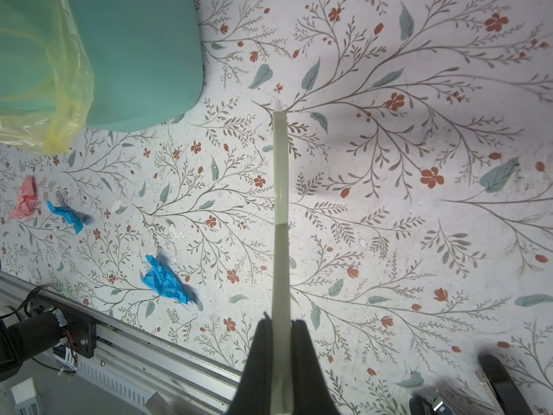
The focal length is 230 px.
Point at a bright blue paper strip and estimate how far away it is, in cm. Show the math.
Location: (159, 278)
Endpoints: (157, 292), (172, 273)
Span in the image = √((172 - 157)² + (292 - 273)²) = 24 px
Actual span ≈ 3.4 cm
Depth = focal length · actual span / span in the image = 230 · 3.4 / 24 = 32.6 cm
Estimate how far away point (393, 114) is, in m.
0.23
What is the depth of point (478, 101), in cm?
20.1
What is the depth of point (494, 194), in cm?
20.1
